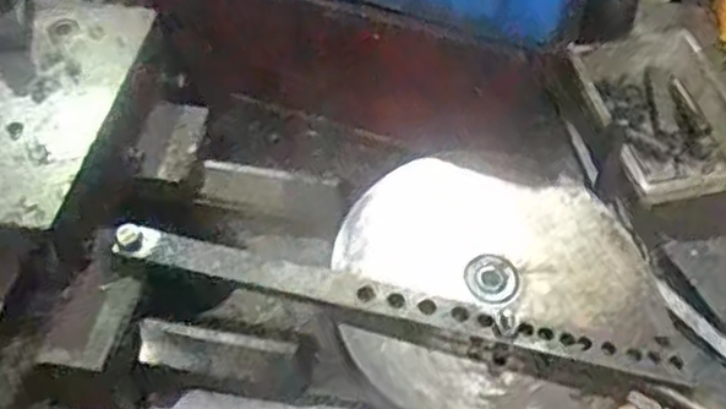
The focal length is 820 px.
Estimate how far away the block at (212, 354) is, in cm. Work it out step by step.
Edge pixels: (139, 346), (309, 375)
Real span ~ 10.0 cm
Apparent span = sqrt((309 - 139)**2 + (375 - 346)**2) = 172 px
Depth = focal length * real span / apparent span = 820 * 10.0 / 172 = 47.7 cm
